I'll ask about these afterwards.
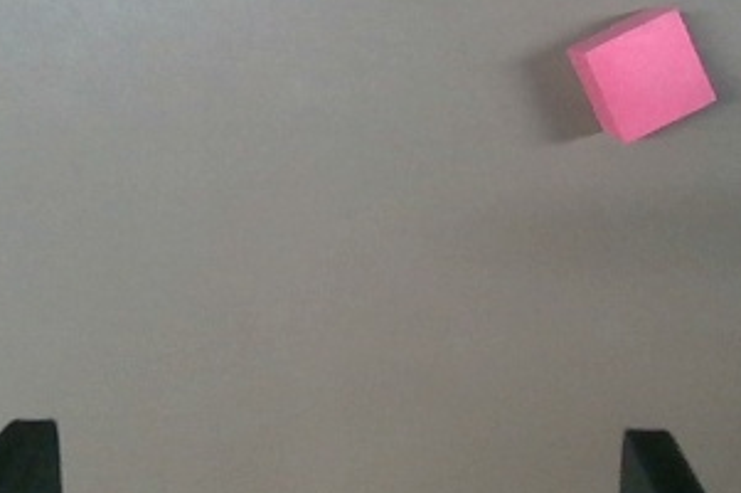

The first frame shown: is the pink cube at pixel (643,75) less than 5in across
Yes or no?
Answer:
yes
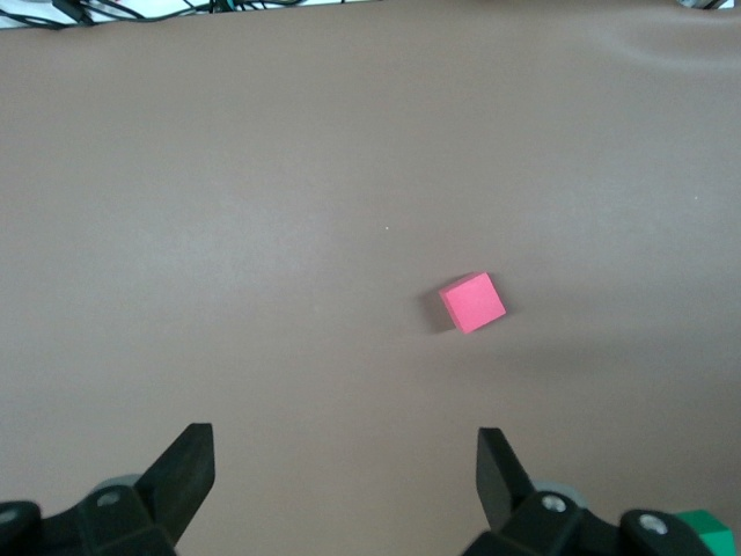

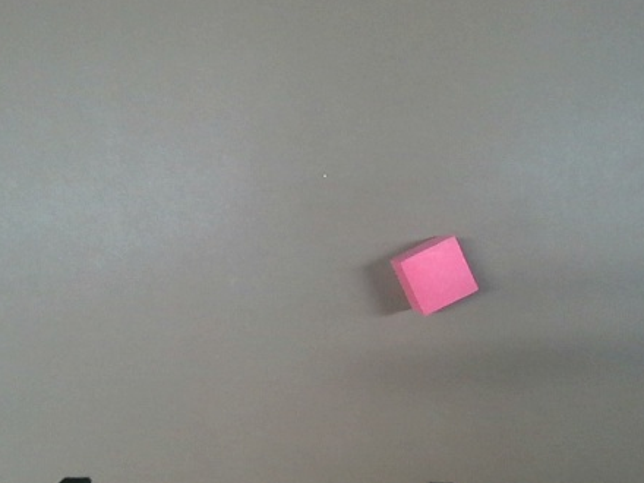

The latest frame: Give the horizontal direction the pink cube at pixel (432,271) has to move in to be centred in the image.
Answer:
left
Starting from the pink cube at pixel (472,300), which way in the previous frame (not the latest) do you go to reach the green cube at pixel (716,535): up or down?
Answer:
down
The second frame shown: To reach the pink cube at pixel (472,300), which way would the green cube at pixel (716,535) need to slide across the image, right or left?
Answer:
left
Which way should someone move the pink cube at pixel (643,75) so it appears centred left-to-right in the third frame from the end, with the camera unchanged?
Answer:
left
